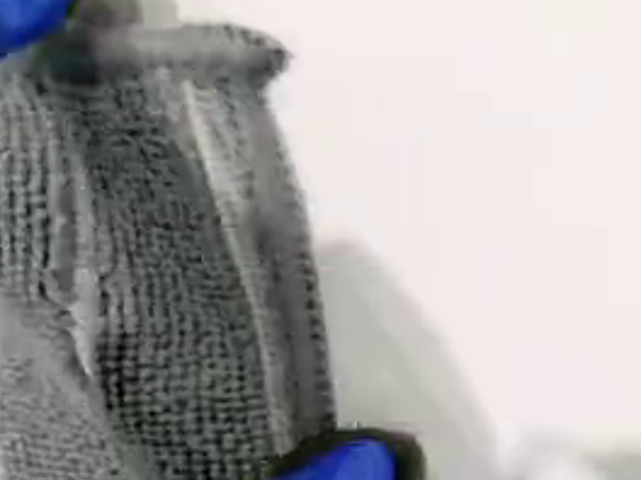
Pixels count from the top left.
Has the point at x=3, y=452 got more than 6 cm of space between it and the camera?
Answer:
yes
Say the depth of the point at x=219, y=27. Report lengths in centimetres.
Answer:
12.8
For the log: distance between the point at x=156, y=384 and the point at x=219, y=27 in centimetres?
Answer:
4.3
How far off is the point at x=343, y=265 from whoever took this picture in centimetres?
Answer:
12.8
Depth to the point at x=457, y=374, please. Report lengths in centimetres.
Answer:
12.5
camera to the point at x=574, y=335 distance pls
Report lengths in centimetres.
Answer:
11.7
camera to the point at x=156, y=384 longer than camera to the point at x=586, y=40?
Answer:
yes
